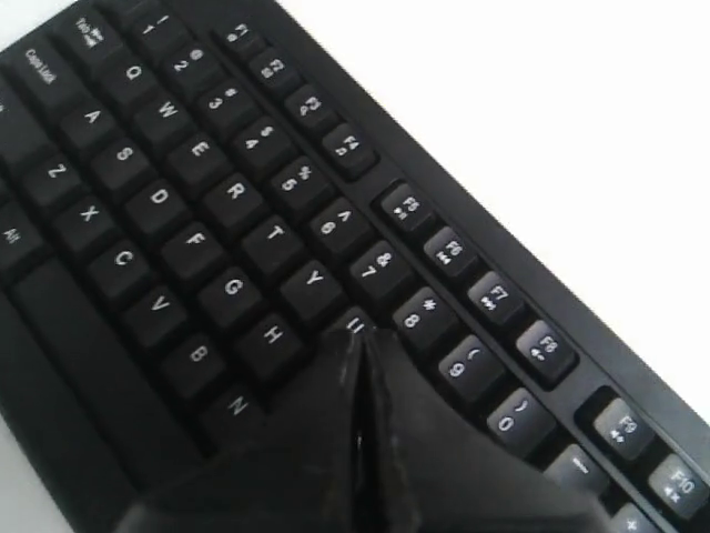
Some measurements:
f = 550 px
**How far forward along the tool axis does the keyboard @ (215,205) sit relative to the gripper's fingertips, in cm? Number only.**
6.0

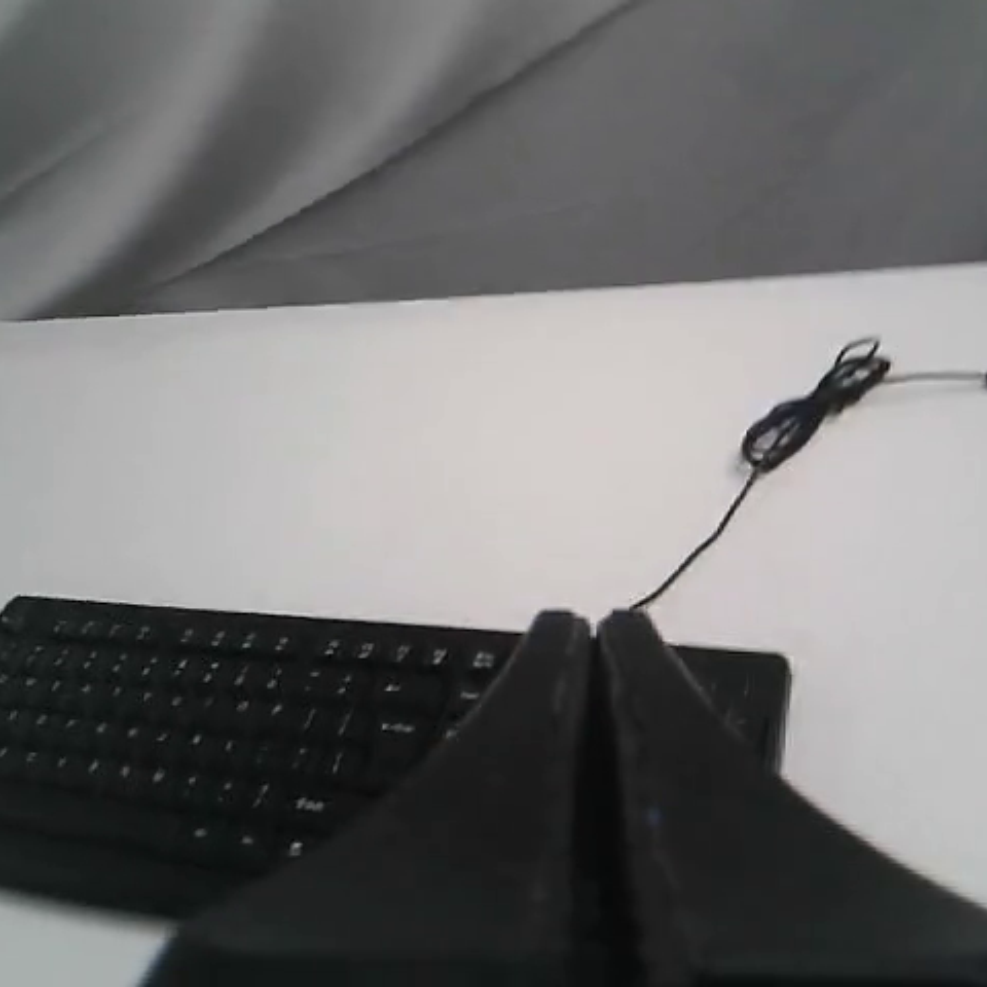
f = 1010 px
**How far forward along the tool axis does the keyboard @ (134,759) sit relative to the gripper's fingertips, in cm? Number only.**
28.3

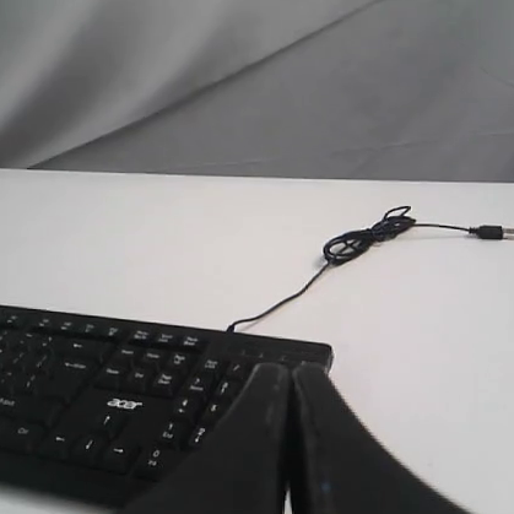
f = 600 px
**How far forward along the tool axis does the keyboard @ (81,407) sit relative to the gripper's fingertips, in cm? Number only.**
21.9

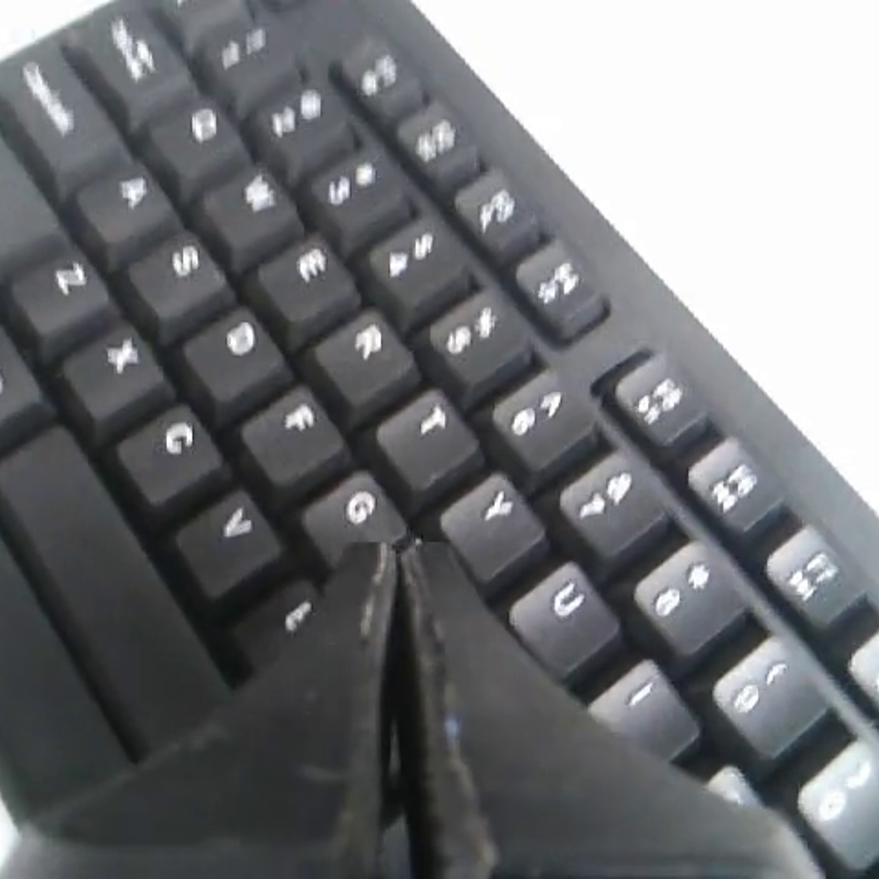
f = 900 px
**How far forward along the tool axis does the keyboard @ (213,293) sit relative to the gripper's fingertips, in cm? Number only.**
6.3

